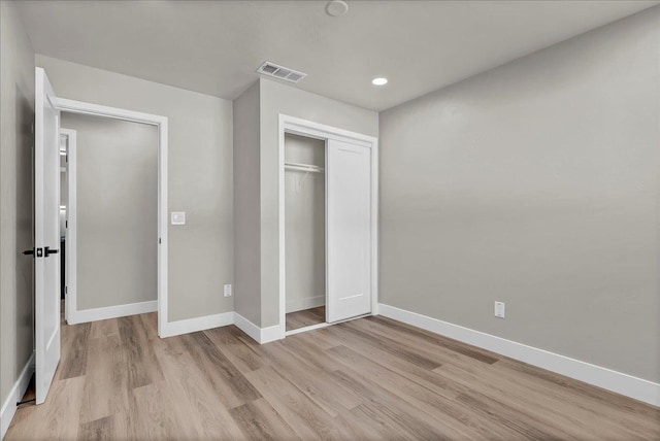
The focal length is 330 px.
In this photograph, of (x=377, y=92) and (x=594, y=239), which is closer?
(x=594, y=239)

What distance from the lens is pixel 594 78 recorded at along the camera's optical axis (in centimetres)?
231

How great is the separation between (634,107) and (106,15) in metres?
3.48

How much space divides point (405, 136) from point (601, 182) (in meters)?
1.88

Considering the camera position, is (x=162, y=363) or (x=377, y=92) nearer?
(x=162, y=363)

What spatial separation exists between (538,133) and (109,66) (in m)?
3.57

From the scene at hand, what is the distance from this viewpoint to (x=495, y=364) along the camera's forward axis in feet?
8.59

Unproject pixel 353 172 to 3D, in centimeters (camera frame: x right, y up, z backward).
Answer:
(27, 56, -385)

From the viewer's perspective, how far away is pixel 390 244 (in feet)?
12.8

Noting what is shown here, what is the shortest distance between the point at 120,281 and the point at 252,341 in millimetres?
1989

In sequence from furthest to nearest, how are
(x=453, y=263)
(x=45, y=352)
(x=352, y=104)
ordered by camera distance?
(x=352, y=104), (x=453, y=263), (x=45, y=352)

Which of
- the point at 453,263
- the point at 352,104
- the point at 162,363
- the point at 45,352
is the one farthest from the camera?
the point at 352,104

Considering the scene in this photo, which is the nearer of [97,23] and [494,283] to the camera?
[97,23]

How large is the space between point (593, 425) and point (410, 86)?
2.90m

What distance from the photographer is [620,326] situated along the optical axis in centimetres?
221

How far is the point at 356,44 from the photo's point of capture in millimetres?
2494

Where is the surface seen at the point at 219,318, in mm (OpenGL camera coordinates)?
(-1179, -1048, -3533)

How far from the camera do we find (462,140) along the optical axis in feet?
10.3

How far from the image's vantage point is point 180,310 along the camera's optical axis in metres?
3.32

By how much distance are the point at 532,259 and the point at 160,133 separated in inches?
137

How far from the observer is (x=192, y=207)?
3.37 m

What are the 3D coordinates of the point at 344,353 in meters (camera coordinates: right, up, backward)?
(0.13, -1.15, -2.85)

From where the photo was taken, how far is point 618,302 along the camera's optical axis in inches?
87.1
